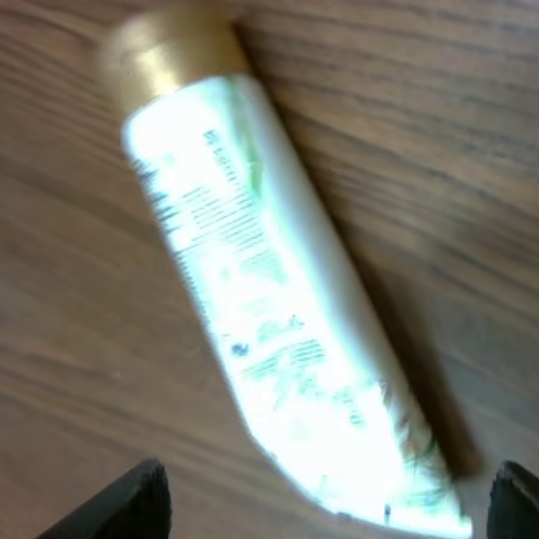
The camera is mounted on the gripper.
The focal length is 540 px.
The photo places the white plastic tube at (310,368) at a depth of 0.186 m.
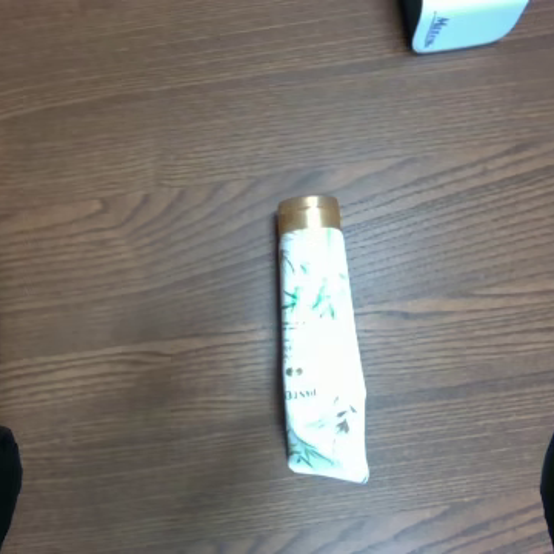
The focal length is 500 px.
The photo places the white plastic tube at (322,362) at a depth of 0.355 m.
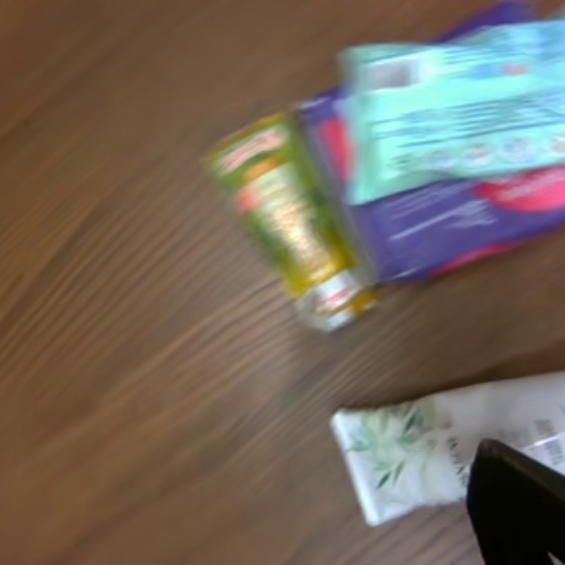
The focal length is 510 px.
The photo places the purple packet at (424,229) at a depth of 0.281 m.
